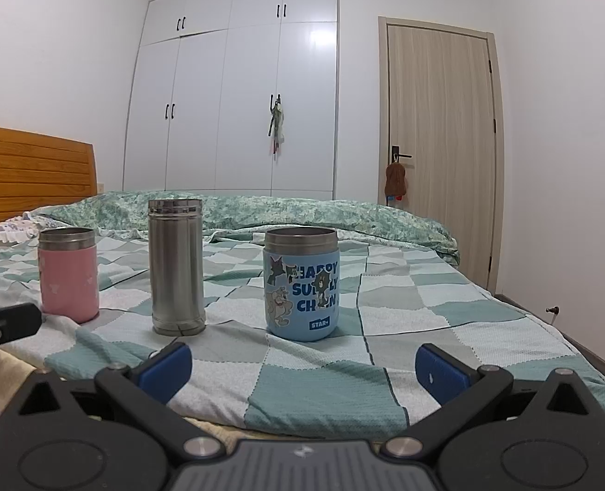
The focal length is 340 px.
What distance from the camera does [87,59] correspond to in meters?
1.865

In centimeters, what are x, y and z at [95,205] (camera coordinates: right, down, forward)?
(-97.0, -20.1, 140.0)

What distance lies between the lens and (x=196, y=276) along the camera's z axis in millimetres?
357

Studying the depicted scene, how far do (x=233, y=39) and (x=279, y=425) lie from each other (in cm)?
276.6

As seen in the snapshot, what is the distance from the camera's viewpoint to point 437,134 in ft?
7.105

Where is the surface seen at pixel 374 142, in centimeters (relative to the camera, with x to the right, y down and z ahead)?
(48.4, -70.0, 223.7)

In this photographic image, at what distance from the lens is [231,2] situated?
7.416 ft

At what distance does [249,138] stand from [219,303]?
208.9 centimetres

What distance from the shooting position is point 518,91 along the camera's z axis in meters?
1.824

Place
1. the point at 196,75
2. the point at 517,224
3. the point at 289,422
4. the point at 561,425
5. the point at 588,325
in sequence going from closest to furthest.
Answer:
the point at 561,425, the point at 289,422, the point at 588,325, the point at 517,224, the point at 196,75

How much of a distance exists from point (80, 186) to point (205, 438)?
2418 mm

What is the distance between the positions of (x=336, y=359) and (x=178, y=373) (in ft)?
0.583

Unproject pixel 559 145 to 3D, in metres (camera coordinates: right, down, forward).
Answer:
(1.391, -0.571, 1.434)

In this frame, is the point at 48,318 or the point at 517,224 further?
the point at 517,224

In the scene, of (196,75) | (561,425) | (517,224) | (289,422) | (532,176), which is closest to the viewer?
(561,425)

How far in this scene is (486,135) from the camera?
2108mm

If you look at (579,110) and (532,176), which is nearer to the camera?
(579,110)

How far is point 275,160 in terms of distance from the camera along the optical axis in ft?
7.684

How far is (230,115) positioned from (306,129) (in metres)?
0.574

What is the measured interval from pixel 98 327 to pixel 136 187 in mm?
2522

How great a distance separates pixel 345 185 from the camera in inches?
90.24

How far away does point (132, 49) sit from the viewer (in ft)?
7.725
